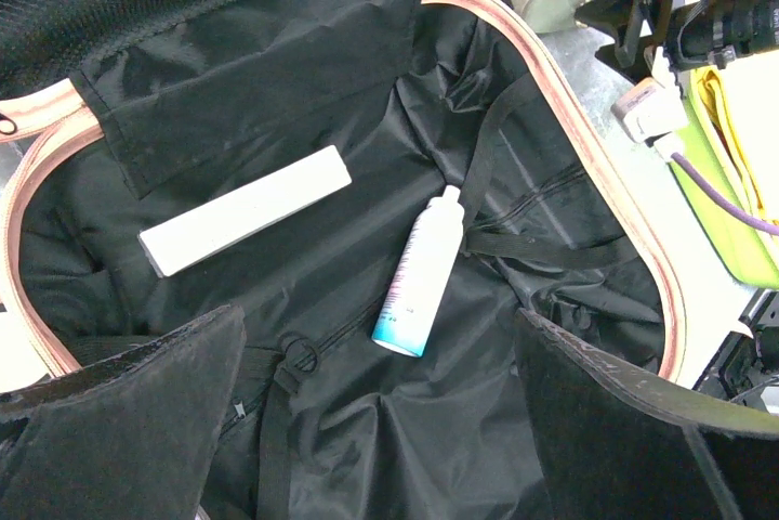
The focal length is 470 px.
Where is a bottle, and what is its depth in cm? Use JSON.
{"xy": [430, 251], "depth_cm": 40.3}
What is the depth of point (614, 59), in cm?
52.9
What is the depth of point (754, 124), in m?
0.566
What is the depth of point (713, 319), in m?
0.621
